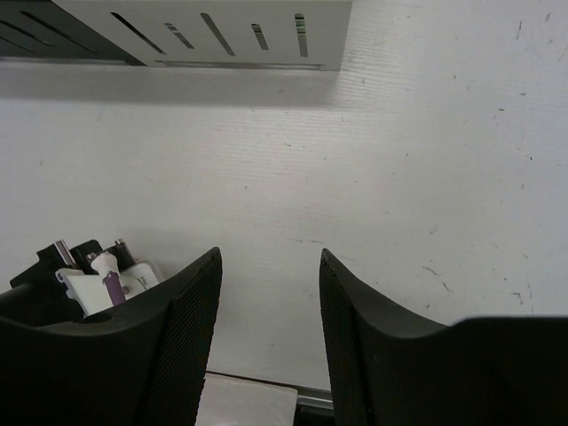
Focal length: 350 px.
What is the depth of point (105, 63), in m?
0.345
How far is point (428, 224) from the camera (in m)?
0.333
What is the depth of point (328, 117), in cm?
33.1
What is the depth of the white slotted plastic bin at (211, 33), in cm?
26.8
